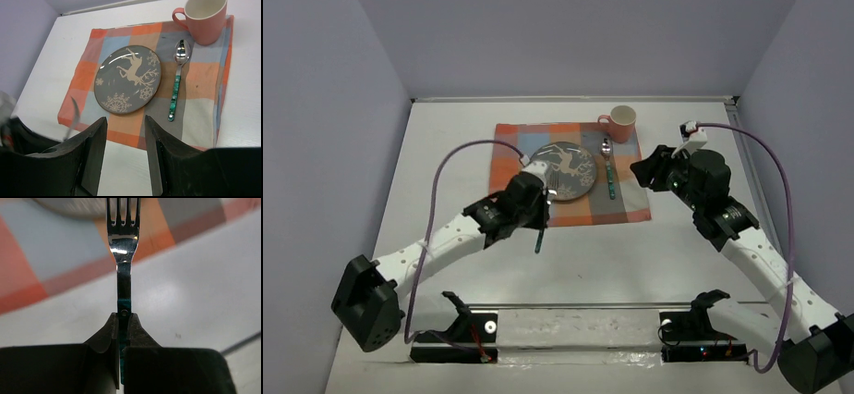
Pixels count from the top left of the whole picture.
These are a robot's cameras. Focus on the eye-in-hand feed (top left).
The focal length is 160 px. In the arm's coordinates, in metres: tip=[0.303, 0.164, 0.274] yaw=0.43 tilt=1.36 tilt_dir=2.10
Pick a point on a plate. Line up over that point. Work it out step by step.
Plate: pixel (126, 77)
Going straight down, the gripper lands at: (178, 152)
Error right in the image ≈ -0.117 m
Error up in the image ≈ 0.215 m
Image right, in the arm's axes = (cos(yaw), sin(yaw)) = (cos(0.43), sin(0.43)) = (0.909, 0.417)
Image up, in the arm's axes = (-sin(yaw), cos(yaw)) = (-0.417, 0.909)
Move = error right · image right + error up · image up = -0.117 · (0.909, 0.417) + 0.215 · (-0.417, 0.909) = (-0.196, 0.147) m
New position = tip + move = (0.303, 0.164) + (-0.196, 0.147) = (0.107, 0.311) m
Length of the move = √((-0.196)² + 0.147²) = 0.245 m
Lined up to begin with (within 0.02 m)? 0.245 ≥ 0.02, so no
